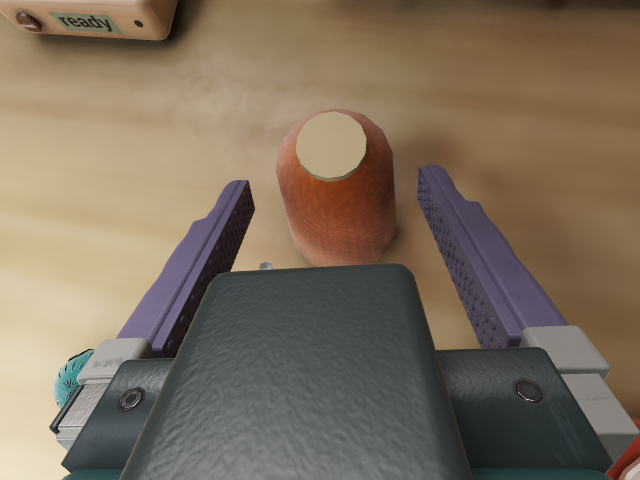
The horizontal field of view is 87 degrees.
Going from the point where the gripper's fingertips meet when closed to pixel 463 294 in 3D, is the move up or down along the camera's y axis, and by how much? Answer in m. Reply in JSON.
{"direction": "down", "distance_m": 0.042}

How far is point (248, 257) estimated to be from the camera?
26.8 centimetres

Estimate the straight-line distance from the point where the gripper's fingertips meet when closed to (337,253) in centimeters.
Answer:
4.5

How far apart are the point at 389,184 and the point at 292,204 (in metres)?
0.04

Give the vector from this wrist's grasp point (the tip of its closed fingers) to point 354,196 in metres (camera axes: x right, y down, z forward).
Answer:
(0.008, 0.007, -0.027)

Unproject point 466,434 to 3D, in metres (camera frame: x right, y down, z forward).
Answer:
(0.022, 0.029, 0.050)

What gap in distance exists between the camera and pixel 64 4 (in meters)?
0.28

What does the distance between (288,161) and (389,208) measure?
0.06 meters

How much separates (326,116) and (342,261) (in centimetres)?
10.3

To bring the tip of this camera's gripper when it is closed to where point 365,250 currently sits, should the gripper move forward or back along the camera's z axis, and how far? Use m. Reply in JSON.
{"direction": "forward", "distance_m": 0.038}

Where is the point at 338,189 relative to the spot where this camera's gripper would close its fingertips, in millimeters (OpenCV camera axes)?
(1, 5, -31)

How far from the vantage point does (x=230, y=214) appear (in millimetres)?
137

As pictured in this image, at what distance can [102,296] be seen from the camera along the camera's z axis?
0.27m

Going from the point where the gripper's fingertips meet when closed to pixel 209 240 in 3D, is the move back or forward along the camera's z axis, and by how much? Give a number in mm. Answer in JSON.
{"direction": "back", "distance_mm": 44}

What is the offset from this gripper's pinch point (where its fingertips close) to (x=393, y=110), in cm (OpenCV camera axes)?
(5.4, -8.1, 11.2)

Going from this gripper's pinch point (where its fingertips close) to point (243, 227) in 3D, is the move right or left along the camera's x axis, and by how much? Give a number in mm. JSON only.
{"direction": "left", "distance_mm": 41}

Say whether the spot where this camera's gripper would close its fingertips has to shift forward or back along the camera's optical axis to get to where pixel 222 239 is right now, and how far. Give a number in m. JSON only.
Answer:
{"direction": "back", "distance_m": 0.040}

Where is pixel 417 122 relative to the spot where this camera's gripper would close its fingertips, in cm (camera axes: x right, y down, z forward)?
(7.2, -7.0, 10.8)

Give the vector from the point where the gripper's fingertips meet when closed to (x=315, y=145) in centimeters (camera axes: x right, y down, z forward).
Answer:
(-0.8, -1.2, -3.3)

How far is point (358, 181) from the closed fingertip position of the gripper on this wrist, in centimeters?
3.2
